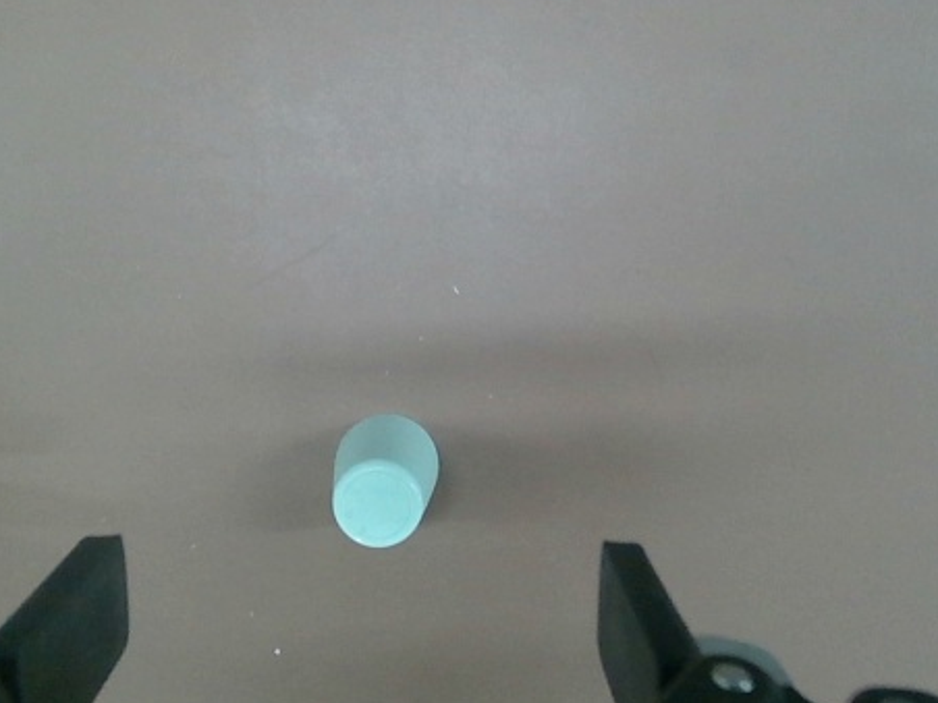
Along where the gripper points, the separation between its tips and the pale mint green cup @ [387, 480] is 0.326 m.
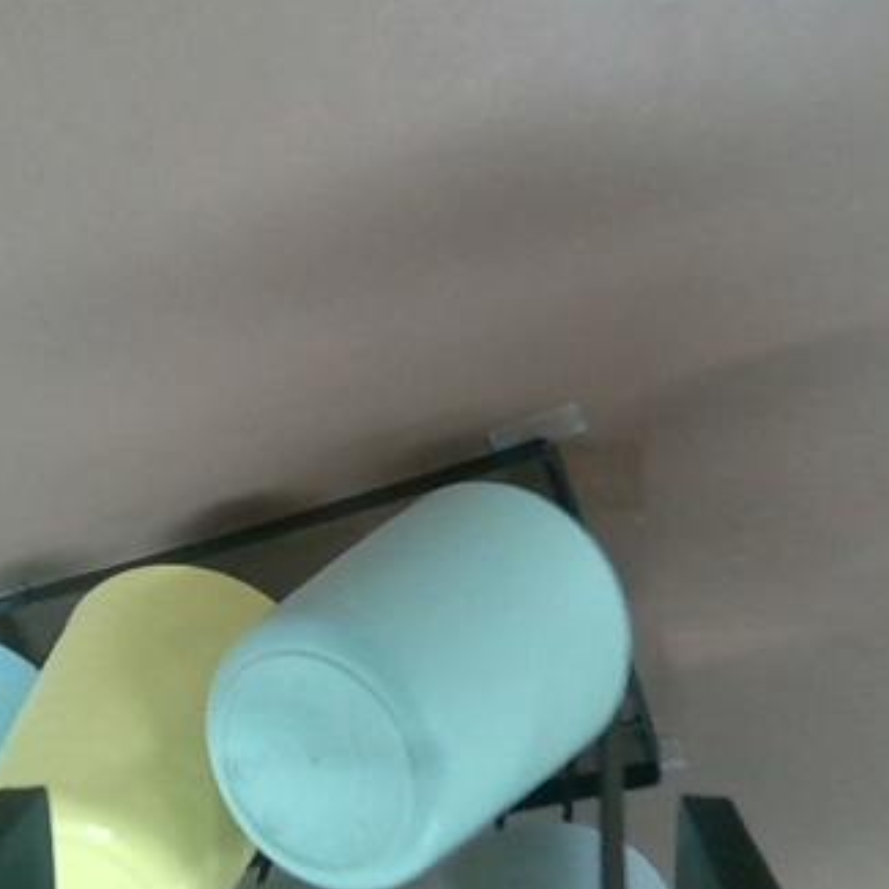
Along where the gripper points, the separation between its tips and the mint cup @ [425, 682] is 0.040 m.
